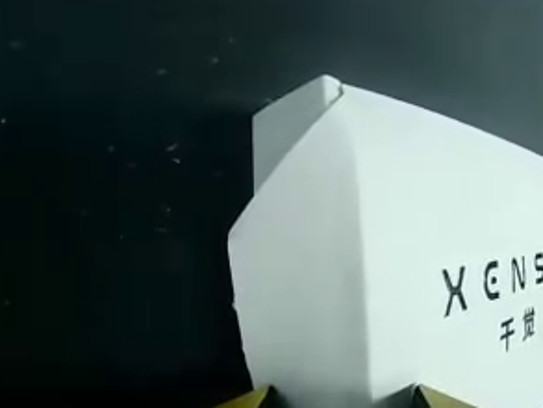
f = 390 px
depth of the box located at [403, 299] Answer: 104 mm.
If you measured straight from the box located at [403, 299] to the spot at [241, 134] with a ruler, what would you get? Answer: 73 mm.
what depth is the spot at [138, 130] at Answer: 110 mm.
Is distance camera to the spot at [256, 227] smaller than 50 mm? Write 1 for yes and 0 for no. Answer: 0
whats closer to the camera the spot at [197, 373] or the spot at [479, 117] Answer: The spot at [197, 373].
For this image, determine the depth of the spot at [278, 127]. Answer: 116 mm.
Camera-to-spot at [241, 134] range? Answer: 128 mm.
